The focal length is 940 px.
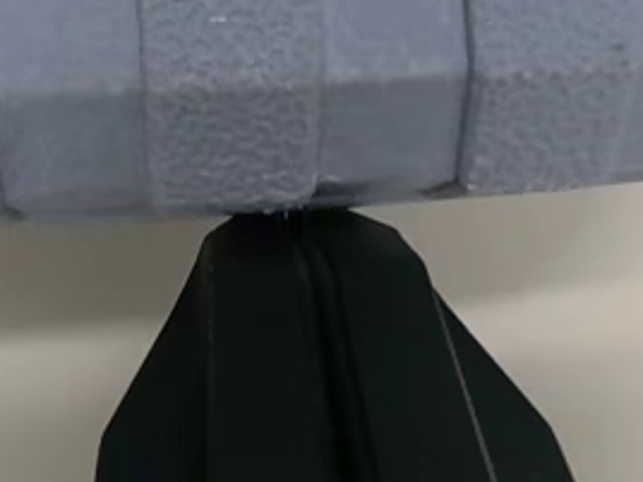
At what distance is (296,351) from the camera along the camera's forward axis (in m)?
0.069

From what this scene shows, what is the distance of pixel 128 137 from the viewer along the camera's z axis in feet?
0.228

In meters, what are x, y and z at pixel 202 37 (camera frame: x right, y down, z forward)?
(-0.009, -0.015, 0.068)

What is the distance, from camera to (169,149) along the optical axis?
0.071 meters

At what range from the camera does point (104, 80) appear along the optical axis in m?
0.067

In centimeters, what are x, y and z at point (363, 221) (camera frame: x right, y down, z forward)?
(0.3, -0.2, 8.2)

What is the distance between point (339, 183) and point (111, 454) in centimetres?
2.7

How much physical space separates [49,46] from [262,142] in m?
0.018

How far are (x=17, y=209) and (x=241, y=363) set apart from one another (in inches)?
0.87

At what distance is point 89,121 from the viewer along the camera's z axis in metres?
0.068

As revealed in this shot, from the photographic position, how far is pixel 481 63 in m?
0.072

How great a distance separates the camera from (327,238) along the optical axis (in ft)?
0.257

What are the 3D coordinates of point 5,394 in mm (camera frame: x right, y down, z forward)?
(-39, 19, 117)

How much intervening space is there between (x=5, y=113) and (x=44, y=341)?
5.5cm

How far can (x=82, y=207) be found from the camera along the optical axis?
2.91 inches

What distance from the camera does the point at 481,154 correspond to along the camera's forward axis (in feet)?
0.251
